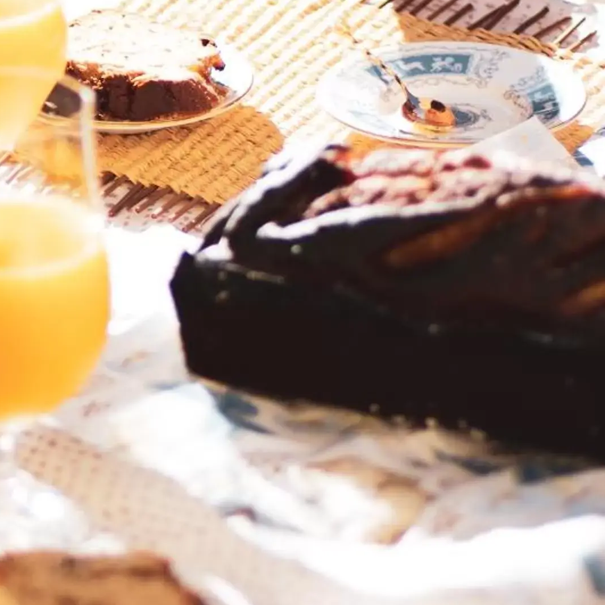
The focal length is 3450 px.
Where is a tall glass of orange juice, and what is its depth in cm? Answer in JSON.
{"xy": [5, 285], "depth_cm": 135.9}
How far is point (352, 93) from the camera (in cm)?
172.8
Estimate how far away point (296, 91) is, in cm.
176.5
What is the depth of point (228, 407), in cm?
145.5
